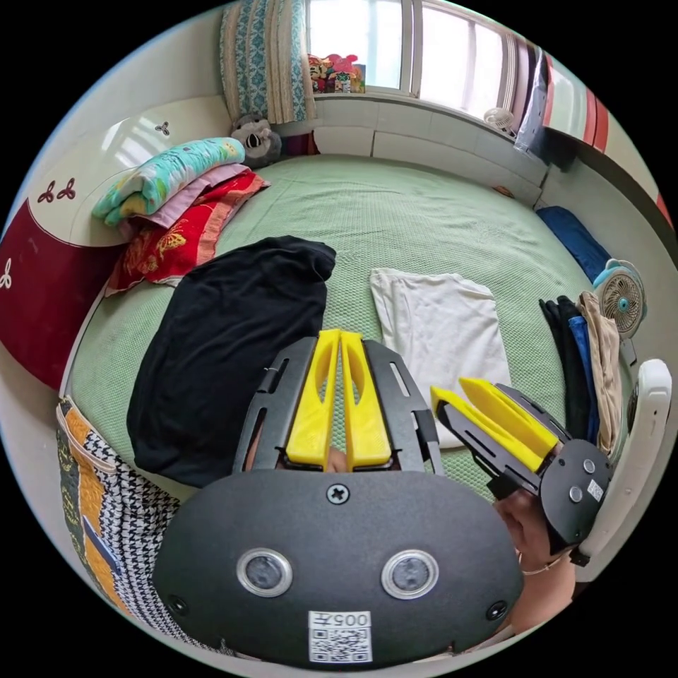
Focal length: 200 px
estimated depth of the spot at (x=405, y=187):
69.4 cm
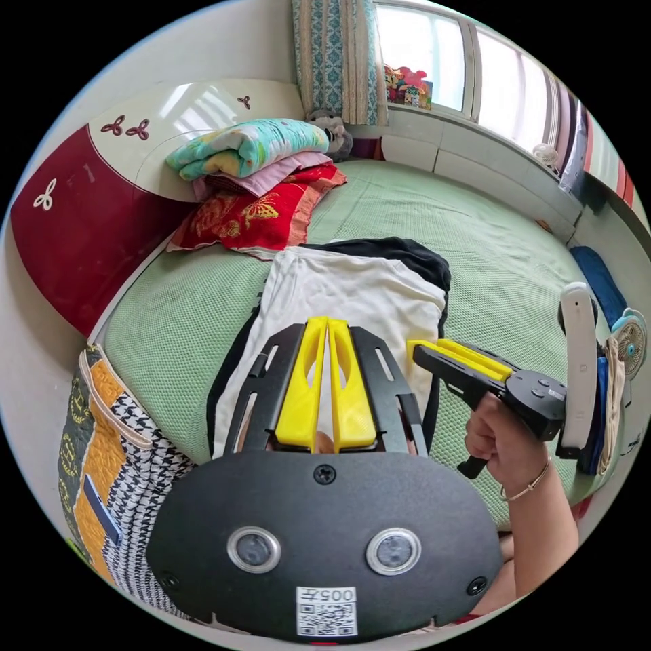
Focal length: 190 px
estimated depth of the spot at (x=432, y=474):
4.4 cm
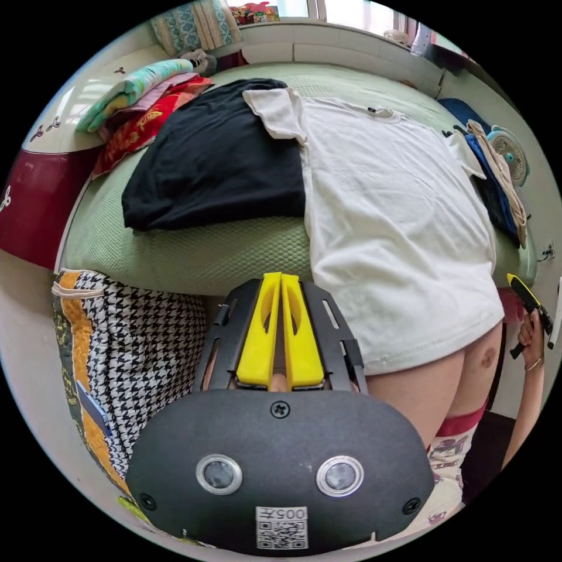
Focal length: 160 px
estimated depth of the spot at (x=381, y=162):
22.4 cm
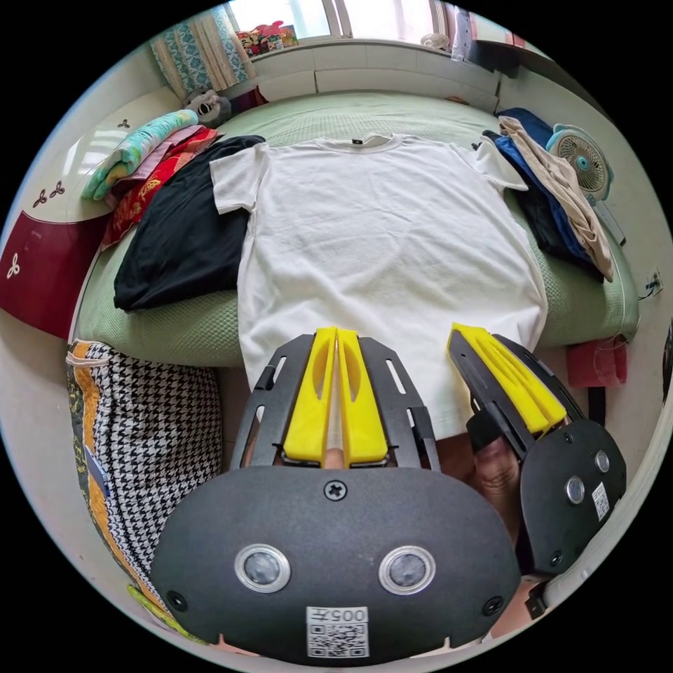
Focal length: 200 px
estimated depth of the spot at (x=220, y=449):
62.6 cm
